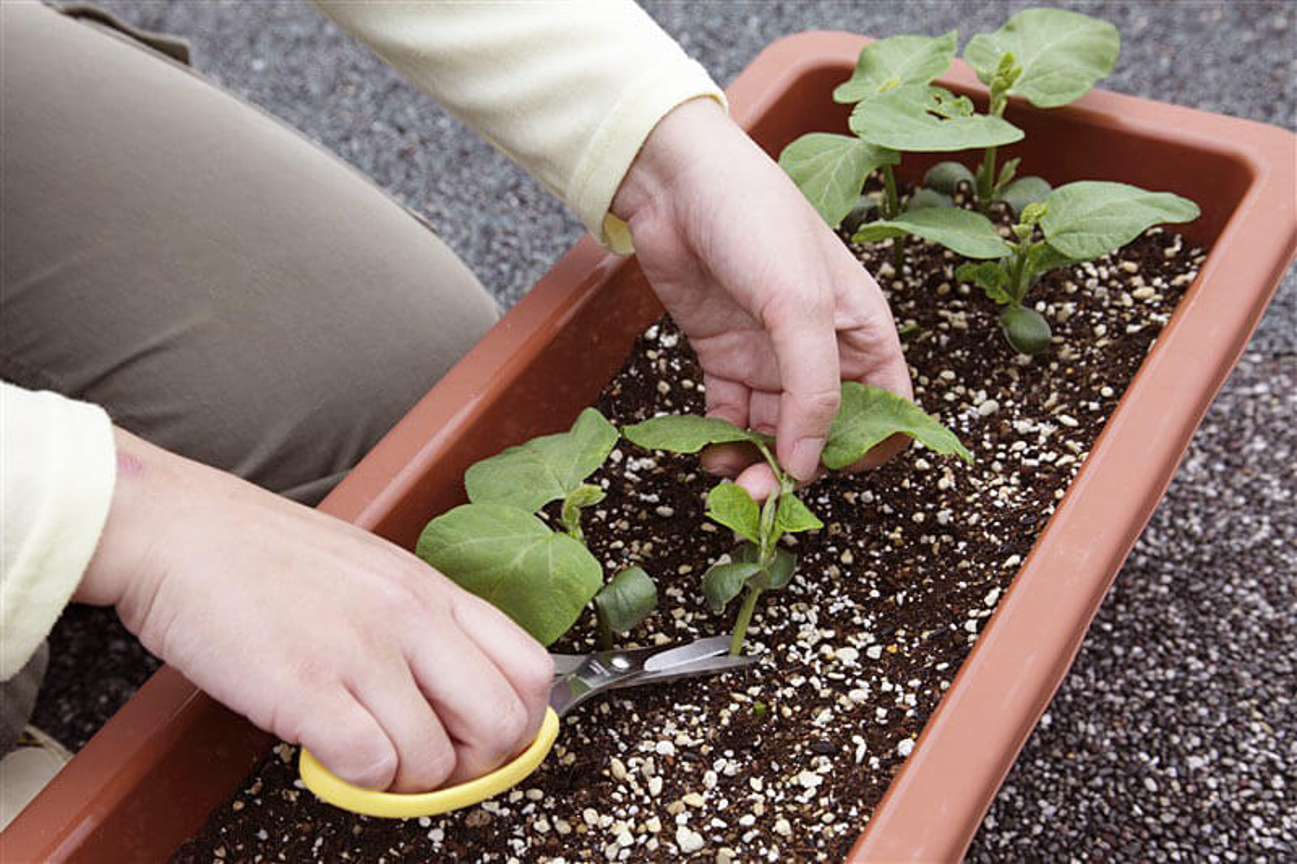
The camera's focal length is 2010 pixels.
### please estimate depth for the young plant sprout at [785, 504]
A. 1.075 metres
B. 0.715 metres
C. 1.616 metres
B

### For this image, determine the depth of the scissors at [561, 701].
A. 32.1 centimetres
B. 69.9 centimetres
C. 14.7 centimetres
B

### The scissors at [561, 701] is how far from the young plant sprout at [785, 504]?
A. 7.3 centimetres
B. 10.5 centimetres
B

